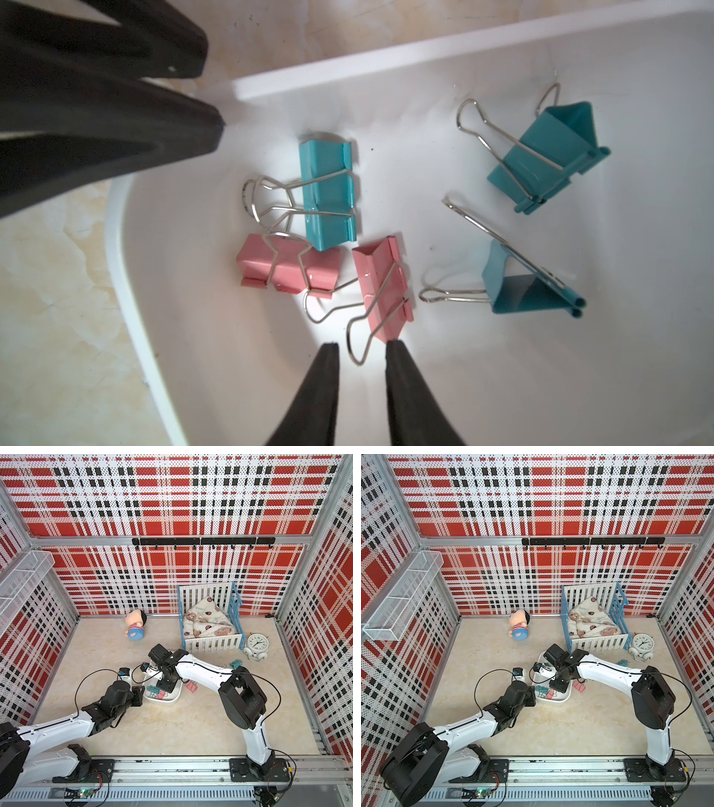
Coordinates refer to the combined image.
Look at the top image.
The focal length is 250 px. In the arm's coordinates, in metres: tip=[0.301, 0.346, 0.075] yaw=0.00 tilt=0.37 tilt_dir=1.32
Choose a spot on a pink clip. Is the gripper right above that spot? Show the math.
Pink clip: at (382, 285)
Where the gripper would land: (351, 296)
Error right in the picture ~ 0.017 m
Error up in the picture ~ 0.011 m
Picture right, in the arm's axes = (cos(yaw), sin(yaw)) = (cos(0.00), sin(0.00)) = (1.000, 0.000)
Picture up, in the arm's axes = (-sin(yaw), cos(yaw)) = (0.000, 1.000)
Move = error right * picture right + error up * picture up = 0.017 * (1.000, 0.000) + 0.011 * (0.000, 1.000) = (0.017, 0.011) m
Target = tip + move = (0.301, 0.346) + (0.017, 0.011) = (0.318, 0.357) m
Distance to move = sqrt(0.017**2 + 0.011**2) = 0.02025 m
Lined up (within 0.02 m)? 0.02025 >= 0.02, so no
